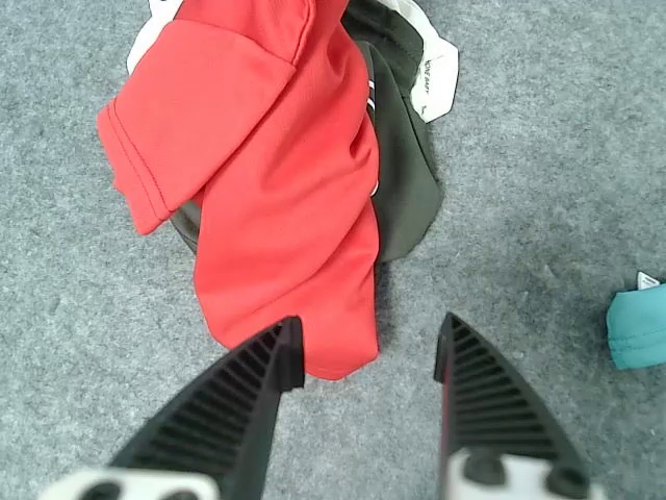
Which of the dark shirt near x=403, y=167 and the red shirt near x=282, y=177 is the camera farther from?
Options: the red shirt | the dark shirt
the dark shirt
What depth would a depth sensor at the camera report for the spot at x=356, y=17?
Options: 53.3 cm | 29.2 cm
29.2 cm
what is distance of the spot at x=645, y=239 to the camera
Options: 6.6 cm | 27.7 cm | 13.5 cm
27.7 cm
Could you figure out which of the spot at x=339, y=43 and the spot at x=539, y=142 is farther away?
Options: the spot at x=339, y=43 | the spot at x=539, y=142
the spot at x=539, y=142
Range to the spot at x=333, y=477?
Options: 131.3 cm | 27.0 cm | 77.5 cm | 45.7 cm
27.0 cm
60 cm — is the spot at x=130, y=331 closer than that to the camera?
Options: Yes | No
Yes
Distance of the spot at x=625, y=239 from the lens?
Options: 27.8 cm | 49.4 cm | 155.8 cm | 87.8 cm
27.8 cm
